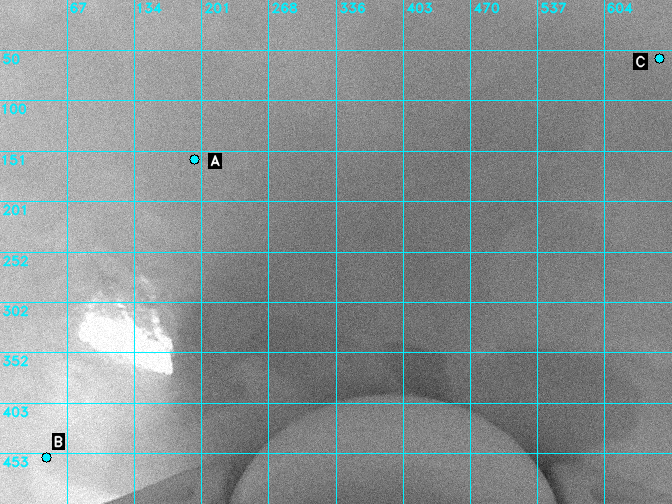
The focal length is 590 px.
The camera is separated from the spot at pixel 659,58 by 0.071 metres.
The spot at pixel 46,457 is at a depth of 0.097 metres.
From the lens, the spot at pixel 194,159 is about 0.081 metres away.
